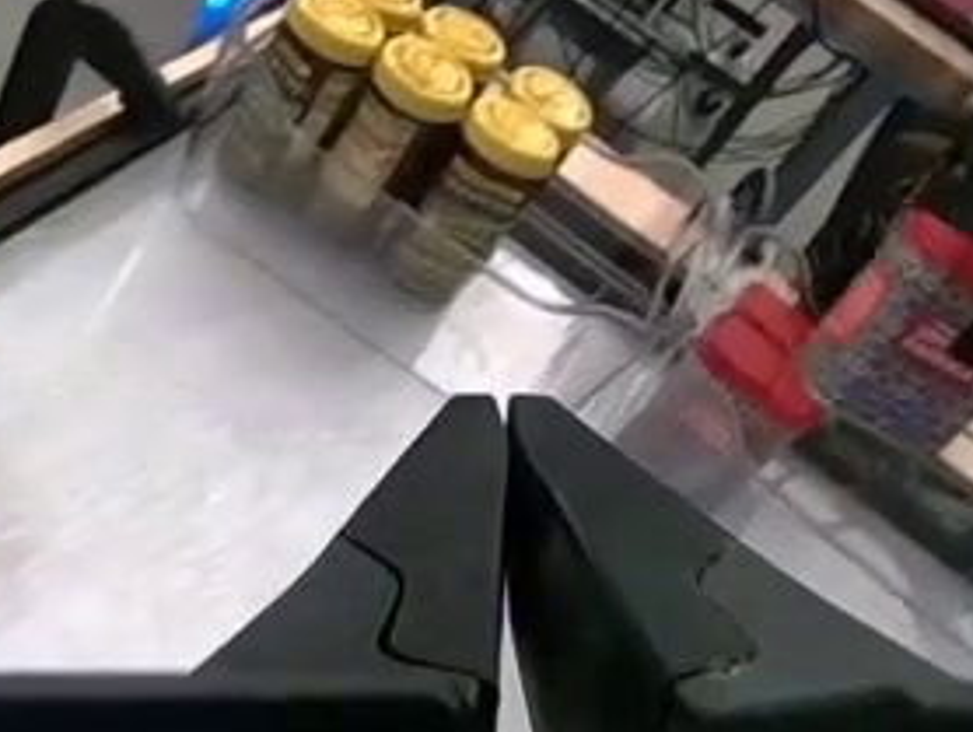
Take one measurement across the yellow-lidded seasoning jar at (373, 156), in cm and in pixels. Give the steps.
Real size: about 10.3 cm
Endpoints: (329, 223), (443, 51)
Apparent size = sqrt((443 - 329)^2 + (223 - 51)^2) = 206 px
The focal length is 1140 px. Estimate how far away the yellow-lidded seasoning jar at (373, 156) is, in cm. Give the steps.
Distance from the camera = focal length * real size / apparent size = 1140 * 10.3 / 206 = 57.0 cm
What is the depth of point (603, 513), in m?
0.078
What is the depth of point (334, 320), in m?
0.565
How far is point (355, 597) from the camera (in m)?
0.066
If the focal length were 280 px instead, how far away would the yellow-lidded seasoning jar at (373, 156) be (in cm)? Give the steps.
Distance from the camera = focal length * real size / apparent size = 280 * 10.3 / 206 = 14.0 cm
